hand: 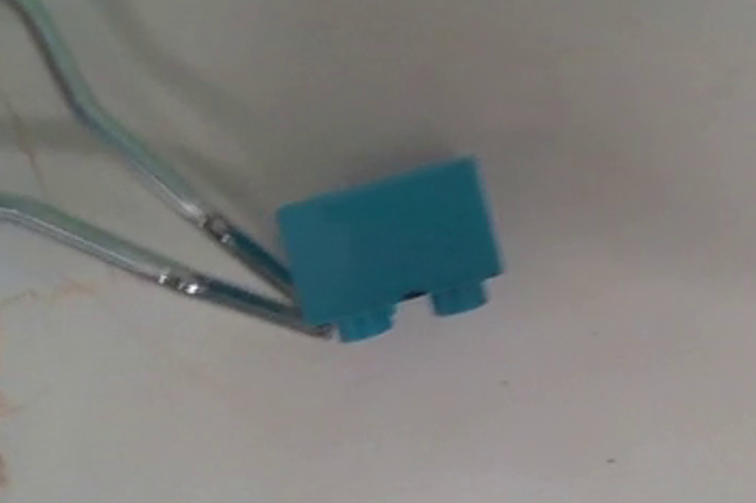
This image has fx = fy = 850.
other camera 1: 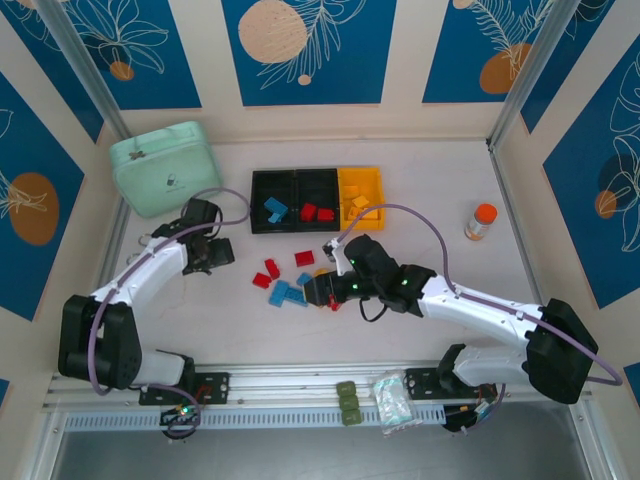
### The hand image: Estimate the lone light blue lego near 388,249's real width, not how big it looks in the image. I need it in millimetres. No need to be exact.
19 mm

